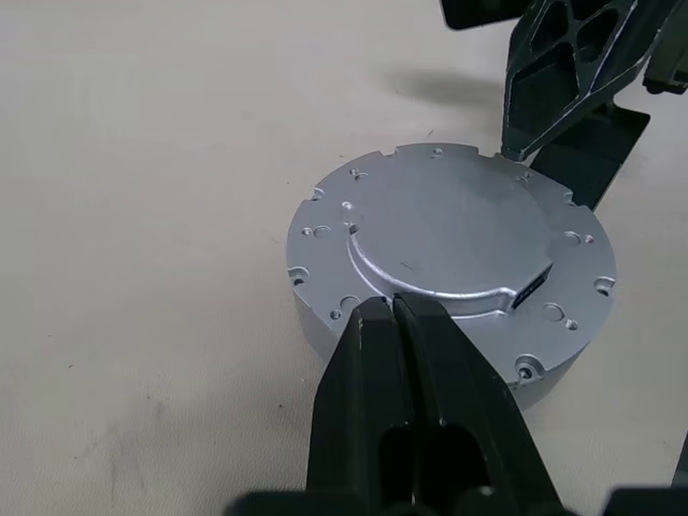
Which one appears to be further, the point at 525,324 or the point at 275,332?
the point at 275,332

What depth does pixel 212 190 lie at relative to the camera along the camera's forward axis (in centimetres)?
18.3

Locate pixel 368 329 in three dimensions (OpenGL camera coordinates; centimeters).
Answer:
(0.4, -1.3, -7.9)

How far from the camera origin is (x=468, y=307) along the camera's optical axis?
105 mm

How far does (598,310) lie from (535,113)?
0.057 meters

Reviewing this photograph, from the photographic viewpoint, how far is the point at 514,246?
0.112 meters

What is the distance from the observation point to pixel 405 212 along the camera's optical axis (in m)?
0.122

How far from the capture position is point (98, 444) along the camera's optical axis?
0.119 m

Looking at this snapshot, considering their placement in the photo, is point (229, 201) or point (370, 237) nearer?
point (370, 237)

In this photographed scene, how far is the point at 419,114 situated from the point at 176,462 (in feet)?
0.636

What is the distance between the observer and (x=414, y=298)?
0.097 meters

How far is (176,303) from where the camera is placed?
0.479 feet

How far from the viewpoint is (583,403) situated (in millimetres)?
126

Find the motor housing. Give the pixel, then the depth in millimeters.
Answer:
(452,253), 112 millimeters

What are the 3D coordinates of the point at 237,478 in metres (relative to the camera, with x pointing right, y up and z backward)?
(-0.029, -0.058, -0.112)

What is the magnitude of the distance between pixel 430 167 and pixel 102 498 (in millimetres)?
131

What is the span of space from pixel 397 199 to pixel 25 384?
12.7 cm
